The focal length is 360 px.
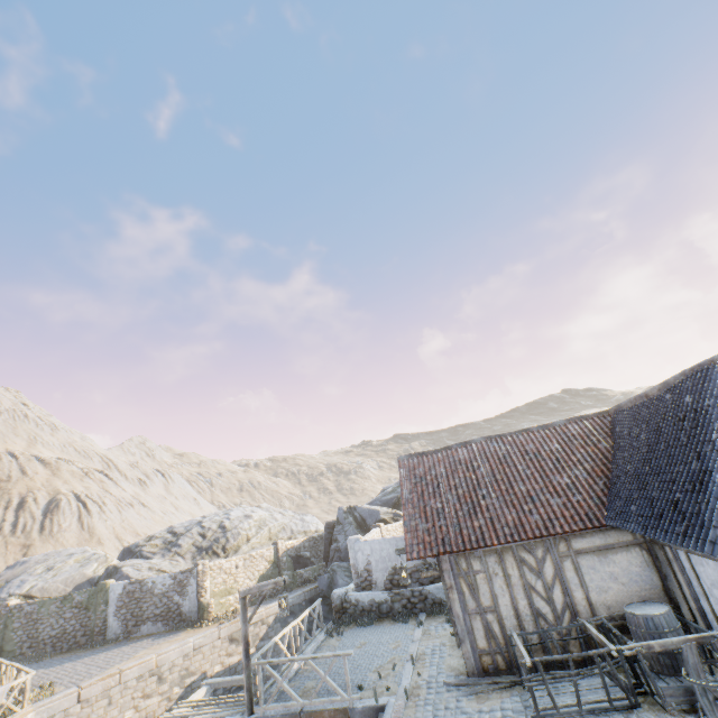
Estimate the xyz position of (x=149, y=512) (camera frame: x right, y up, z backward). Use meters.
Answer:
(-36.41, -26.65, -62.47)

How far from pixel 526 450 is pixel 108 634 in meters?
26.1

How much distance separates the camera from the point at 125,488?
65.8 m

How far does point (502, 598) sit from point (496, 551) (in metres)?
1.12

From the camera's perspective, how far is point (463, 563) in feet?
32.8

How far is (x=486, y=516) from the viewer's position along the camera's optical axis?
10.6m

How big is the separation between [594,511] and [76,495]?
221 ft

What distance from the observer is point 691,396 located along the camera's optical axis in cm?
782

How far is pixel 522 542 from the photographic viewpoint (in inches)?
385

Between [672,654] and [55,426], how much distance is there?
340 feet

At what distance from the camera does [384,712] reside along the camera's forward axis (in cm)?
855

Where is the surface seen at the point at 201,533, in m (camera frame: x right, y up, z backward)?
(-14.01, -15.50, -31.91)

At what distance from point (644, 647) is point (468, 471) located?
5.93 m

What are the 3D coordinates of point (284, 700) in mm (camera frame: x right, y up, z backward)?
(-2112, -9672, -10164)

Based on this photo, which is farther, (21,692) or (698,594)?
(21,692)

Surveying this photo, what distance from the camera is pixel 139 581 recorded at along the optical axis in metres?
22.2

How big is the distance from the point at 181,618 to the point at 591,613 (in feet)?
73.4

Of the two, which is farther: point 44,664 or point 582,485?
point 44,664

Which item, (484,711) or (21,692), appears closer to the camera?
(484,711)

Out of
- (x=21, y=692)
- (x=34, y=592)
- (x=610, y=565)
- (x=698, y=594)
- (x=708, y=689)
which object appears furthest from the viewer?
(x=34, y=592)

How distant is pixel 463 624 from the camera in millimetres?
9555

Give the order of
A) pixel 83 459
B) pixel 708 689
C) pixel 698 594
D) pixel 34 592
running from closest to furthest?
pixel 708 689 → pixel 698 594 → pixel 34 592 → pixel 83 459

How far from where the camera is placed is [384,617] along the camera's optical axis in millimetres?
15398
